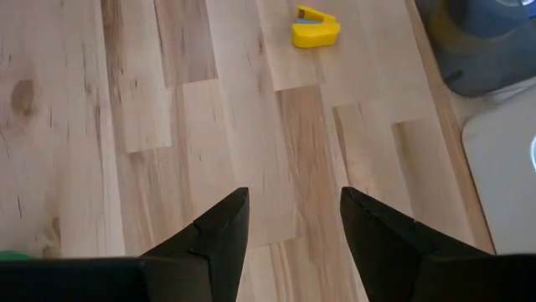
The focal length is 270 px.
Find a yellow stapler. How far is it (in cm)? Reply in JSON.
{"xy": [316, 26], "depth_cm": 21.7}
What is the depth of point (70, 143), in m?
0.206
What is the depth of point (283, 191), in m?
0.210
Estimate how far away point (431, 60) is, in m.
0.237
